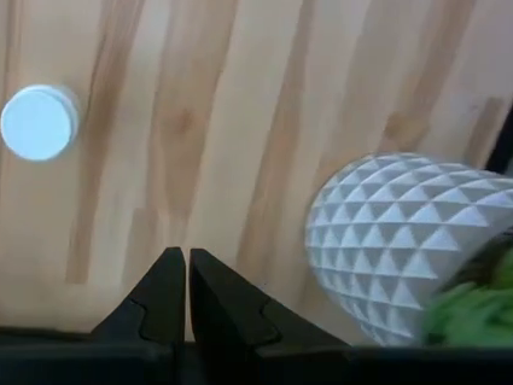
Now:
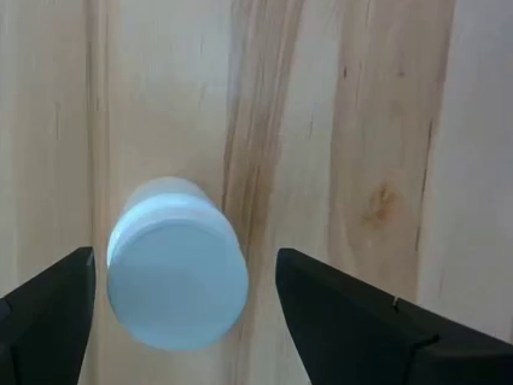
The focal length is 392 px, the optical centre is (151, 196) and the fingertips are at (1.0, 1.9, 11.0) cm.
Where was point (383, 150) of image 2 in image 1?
[188, 89]
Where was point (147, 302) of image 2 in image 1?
[18, 133]
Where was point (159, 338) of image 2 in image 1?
[23, 154]
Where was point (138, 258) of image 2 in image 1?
[15, 113]
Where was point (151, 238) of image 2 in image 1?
[23, 104]
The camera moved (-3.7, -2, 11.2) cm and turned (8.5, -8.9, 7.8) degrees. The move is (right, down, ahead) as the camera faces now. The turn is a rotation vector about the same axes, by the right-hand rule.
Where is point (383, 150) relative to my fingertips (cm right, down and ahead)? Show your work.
In image 1: (188, 89)
Lens distortion: small
Without the rotation = (188, 89) rotated by (-8.5, 8.9, -7.8) degrees = (238, 140)
Parallax in x = 238 - 383 = -145 px
Pixels from centre = 238 - 151 = 87 px
Depth = (focal length * move right - pixels from centre * move ahead) / parallax = (392 * (-3.7) - 87 * 11.2) / (-145) = (-1450.4 - 974.4) / (-145) = -2424.8 / (-145) = 16.7 cm
Right of the camera = (x - centre x) * depth / focal length = (383 - 151) * 16.7 / 392 = 9.9 cm
Down from the camera = (y - centre y) * depth / focal length = (150 - 196) * 16.7 / 392 = -2.0 cm
From the fingertips = (right, down, depth) - fingertips = (9.9, -2.0, 16.7) - (1.0, 1.9, 11.0) = (8.9, -3.9, 5.7) cm
Is that point where the fingertips would close? no
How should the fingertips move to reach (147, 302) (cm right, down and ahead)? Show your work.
In image 1: (18, 133)
Lens distortion: small
Without the rotation = (18, 133) rotated by (-8.5, 8.9, -7.8) degrees = (81, 207)
Parallax in y = 207 - 302 = -95 px
Pixels from centre = 207 - 196 = 11 px
Depth = (focal length * move down - pixels from centre * move ahead) / parallax = (392 * (-2) - 11 * 11.2) / (-95) = (-784 - 123.2) / (-95) = -907.2 / (-95) = 9.5 cm
Right of the camera = (x - centre x) * depth / focal length = (147 - 151) * 9.5 / 392 = -0.1 cm
Down from the camera = (y - centre y) * depth / focal length = (302 - 196) * 9.5 / 392 = 2.6 cm
From the fingertips = (right, down, depth) - fingertips = (-0.1, 2.6, 9.5) - (1.0, 1.9, 11.0) = (-1.1, 0.7, -1.5) cm
Is that point where the fingertips would close? yes
